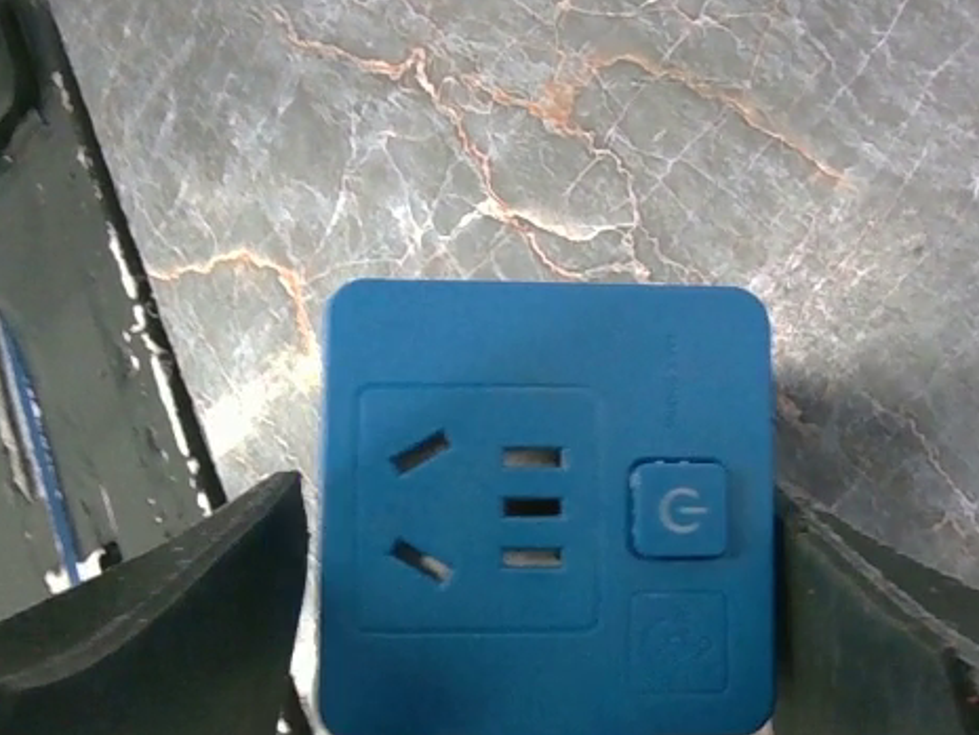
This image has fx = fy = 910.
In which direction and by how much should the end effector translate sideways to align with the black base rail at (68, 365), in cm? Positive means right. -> -14.8
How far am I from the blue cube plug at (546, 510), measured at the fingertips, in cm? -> 3.6
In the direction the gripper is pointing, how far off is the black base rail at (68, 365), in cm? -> 10.8
